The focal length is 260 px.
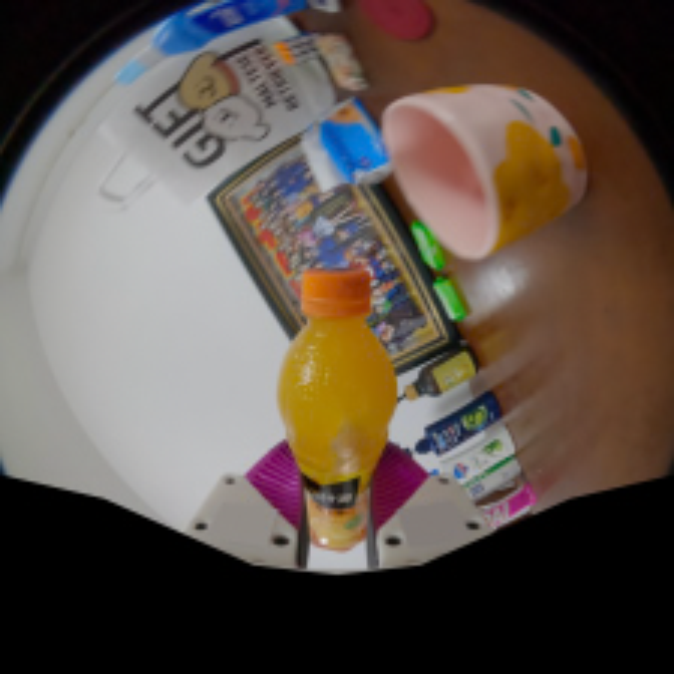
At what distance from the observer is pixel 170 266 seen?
62.7cm

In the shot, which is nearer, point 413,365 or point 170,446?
point 413,365

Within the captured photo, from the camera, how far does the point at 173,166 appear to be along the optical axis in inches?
12.63

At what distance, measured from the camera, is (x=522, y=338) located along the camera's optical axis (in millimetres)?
276

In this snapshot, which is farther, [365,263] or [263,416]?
[263,416]

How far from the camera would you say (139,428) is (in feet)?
2.69

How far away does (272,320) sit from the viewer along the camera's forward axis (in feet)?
2.18

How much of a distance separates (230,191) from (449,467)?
0.82 m

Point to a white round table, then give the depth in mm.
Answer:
[136,332], 692 mm

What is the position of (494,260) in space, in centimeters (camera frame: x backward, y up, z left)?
(-25.4, 8.6, -17.9)

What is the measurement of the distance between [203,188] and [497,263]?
1.681ft

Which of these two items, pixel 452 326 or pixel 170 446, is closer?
pixel 452 326

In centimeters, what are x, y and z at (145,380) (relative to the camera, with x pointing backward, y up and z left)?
(-74.3, -16.2, 69.1)

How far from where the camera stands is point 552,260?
152 mm

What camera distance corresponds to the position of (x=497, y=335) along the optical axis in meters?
0.35

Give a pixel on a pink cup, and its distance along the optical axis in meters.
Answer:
(488, 157), 0.066 meters

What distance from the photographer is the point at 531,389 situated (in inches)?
11.82

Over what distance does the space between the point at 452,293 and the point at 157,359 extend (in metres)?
0.86

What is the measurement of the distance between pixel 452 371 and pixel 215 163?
0.62 m
